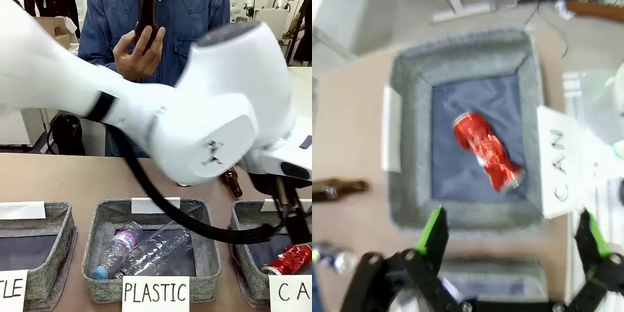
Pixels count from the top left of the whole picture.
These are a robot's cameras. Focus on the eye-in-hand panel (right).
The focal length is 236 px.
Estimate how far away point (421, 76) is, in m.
0.399
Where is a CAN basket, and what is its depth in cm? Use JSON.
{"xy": [410, 130], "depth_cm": 37.9}
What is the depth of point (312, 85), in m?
1.603
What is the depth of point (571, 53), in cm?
124.6
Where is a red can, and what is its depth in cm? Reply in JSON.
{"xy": [487, 151], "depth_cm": 33.8}
